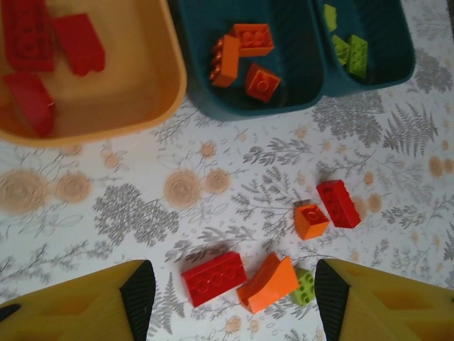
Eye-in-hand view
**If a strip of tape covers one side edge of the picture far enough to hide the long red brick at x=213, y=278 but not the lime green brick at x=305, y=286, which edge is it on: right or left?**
Left.

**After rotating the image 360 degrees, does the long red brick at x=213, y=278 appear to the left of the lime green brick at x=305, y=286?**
Yes.

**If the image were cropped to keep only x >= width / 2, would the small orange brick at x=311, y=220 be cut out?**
No.

